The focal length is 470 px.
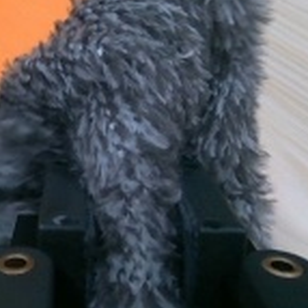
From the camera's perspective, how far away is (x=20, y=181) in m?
0.10

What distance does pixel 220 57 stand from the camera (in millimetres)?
101

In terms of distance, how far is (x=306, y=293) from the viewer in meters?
0.07

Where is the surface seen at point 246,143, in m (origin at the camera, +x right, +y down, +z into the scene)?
(0.020, -0.002, 0.109)

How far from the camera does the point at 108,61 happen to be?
0.300 ft

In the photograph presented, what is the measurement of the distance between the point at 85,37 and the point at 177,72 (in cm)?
2.0

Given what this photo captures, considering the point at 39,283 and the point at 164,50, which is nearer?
the point at 39,283

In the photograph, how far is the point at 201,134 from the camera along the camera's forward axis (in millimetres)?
104

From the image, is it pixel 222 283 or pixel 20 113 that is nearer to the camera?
pixel 222 283

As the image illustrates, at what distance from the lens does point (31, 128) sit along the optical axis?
0.319 feet

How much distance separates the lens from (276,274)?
7.2 cm

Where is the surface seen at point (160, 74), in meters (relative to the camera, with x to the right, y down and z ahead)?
(0.001, -0.015, 0.092)

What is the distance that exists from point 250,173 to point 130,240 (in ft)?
0.13

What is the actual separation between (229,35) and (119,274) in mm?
53

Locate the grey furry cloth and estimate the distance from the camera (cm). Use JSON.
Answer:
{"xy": [158, 59], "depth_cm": 9.2}

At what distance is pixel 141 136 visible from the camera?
0.288ft

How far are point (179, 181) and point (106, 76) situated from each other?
0.03 metres

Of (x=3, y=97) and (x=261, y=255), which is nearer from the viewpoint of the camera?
(x=261, y=255)
